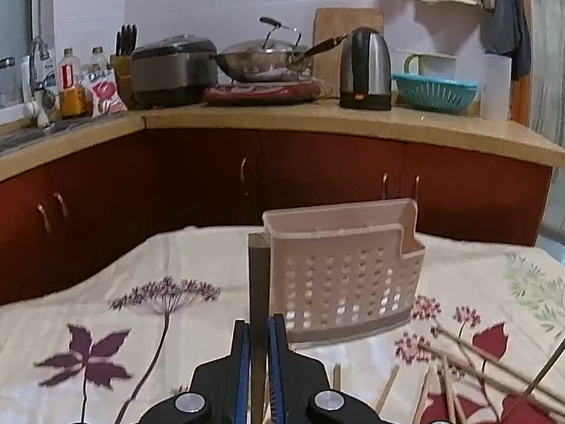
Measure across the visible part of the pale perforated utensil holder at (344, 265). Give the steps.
True size ≈ 15.5 cm
Opposite edges: (340, 205), (352, 336)
Size in the image = sqrt((352 - 340)^2 + (336 - 205)^2) = 132 px
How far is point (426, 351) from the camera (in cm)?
38.7
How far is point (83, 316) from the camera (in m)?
0.46
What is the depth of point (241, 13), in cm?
127.8
